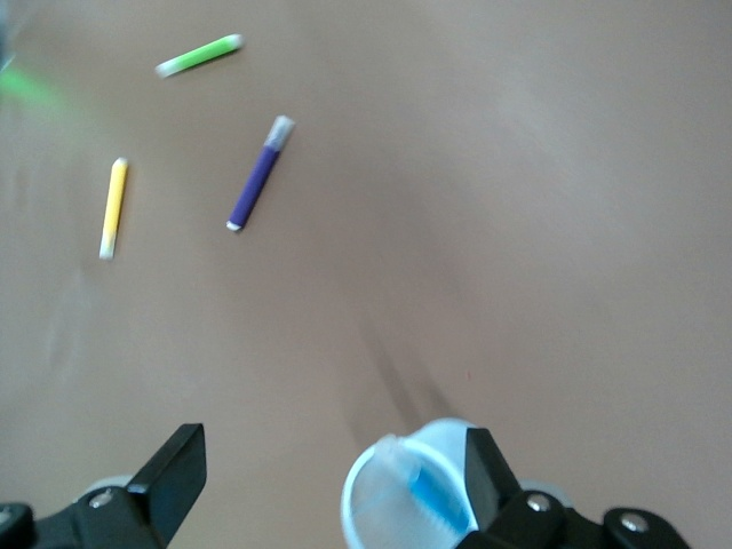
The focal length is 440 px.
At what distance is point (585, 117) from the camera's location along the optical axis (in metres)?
0.33

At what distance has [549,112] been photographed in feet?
1.14

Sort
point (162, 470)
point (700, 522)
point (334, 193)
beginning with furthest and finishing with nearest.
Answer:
point (334, 193), point (700, 522), point (162, 470)

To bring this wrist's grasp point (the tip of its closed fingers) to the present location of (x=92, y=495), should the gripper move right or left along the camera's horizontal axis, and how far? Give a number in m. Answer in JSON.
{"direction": "left", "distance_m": 0.057}

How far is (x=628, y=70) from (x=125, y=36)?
2.179ft

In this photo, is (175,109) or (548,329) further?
(175,109)

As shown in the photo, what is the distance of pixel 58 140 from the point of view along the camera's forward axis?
0.69m

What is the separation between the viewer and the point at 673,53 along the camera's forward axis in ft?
1.02

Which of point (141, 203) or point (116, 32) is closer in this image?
point (141, 203)

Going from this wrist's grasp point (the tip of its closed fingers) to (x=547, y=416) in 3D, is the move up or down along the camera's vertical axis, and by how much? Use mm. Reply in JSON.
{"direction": "down", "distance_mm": 43}

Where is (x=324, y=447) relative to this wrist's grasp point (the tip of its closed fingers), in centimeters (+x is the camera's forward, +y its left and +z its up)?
(24.0, 3.0, -9.7)

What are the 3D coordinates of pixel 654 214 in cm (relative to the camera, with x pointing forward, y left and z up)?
(30.5, -19.9, 4.3)

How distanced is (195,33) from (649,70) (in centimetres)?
52.0

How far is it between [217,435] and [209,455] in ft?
0.08

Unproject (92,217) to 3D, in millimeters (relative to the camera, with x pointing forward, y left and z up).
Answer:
(623, 393, 83)

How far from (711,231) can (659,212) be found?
3.3cm

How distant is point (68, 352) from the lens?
0.61 metres

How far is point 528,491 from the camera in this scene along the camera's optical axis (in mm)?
109

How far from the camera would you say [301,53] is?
0.47 metres

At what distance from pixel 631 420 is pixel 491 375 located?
0.319ft

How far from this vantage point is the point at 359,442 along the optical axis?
0.39 meters

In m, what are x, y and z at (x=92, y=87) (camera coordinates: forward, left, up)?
(0.666, 0.420, 0.287)

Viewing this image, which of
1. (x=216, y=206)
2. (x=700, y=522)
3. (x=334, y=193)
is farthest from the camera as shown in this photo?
(x=216, y=206)

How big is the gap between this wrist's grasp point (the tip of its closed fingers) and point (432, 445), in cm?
16.2

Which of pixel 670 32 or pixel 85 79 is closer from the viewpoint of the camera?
pixel 670 32

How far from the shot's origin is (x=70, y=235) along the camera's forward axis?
2.109ft

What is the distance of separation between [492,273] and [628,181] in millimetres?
116
